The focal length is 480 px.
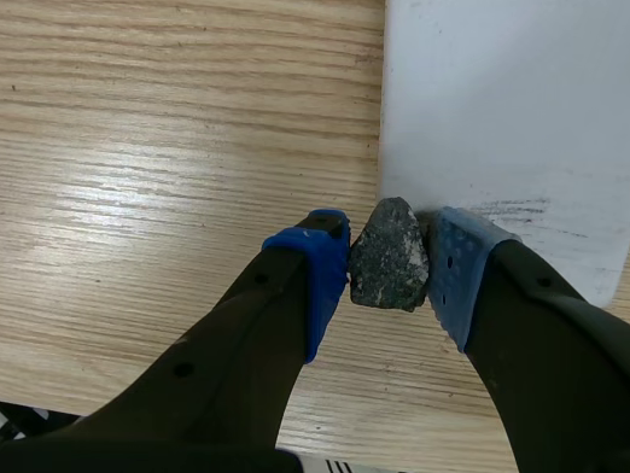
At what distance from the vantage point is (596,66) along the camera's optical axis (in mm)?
91

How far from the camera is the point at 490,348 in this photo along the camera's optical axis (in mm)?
106

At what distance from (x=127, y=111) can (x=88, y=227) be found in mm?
44

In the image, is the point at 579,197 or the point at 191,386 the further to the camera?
the point at 579,197

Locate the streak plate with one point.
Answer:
(535, 88)

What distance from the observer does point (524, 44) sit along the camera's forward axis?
0.092 meters

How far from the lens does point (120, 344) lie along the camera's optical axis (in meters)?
0.178

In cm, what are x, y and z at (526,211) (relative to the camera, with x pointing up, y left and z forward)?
(0.6, -5.0, 10.8)

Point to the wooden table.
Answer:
(138,111)

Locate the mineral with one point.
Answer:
(390,262)

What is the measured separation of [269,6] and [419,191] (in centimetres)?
5.6

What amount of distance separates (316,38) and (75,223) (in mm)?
98

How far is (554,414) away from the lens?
0.084 meters

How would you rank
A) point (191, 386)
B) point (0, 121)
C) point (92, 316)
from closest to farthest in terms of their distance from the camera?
point (191, 386) < point (0, 121) < point (92, 316)

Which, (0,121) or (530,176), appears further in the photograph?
(0,121)

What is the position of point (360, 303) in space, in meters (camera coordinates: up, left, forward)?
(-0.019, -0.013, 0.136)

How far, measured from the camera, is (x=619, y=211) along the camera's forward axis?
0.338ft

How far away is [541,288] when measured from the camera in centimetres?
9.1

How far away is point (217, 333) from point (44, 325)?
0.428 feet

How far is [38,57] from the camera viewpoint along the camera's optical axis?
0.130m
